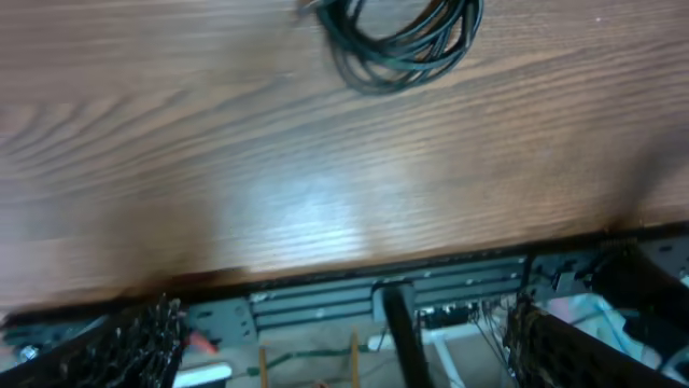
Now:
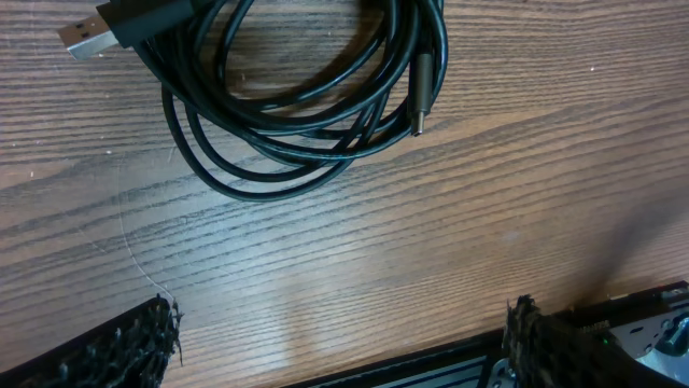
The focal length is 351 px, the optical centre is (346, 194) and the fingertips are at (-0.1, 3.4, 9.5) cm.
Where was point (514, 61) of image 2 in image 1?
[536, 16]
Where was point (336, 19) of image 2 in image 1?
out of view
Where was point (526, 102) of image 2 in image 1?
[548, 46]
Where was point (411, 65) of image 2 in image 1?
[462, 14]
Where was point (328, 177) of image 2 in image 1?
[416, 82]
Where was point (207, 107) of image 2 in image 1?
[356, 41]
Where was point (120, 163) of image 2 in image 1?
[294, 82]
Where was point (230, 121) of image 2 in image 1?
[365, 47]
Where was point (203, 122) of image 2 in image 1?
[347, 55]
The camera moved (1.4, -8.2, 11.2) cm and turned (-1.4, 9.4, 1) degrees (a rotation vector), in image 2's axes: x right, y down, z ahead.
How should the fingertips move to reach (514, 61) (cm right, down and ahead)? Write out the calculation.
Same point in image 1: (536, 16)
Lens distortion: small
With the camera's turn undone = (536, 16) rotated by (1.4, -9.4, -1) degrees = (466, 15)
Shift in x = 466 - 514 = -48 px
Pixels from centre = 466 - 346 = 120 px
Depth = (focal length * move right - pixels from centre * move ahead) / shift = (351 * 1.4 - 120 * 11.2) / (-48) = (491.4 - 1344) / (-48) = -852.6 / (-48) = 17.8 cm
Right of the camera ~ 8.6 cm
Down from the camera ~ -6.8 cm
Offset = (right, down, depth) - fingertips = (8.6, -6.8, 17.8) - (-0.1, 3.4, 9.5) = (8.7, -10.2, 8.3) cm
Between the fingers? no
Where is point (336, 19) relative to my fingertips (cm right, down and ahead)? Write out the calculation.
Same point in image 1: out of view, so can't triangulate
Estimated depth ~ 15.3 cm
Right of the camera = (x - centre x) * depth / focal length = (336 - 346) * 15.3 / 351 = -0.4 cm
Down from the camera = (y - centre y) * depth / focal length = (19 - 194) * 15.3 / 351 = -7.6 cm
Offset = (right, down, depth) - fingertips = (-0.4, -7.6, 15.3) - (-0.1, 3.4, 9.5) = (-0.3, -11.0, 5.8) cm
Between the fingers? no
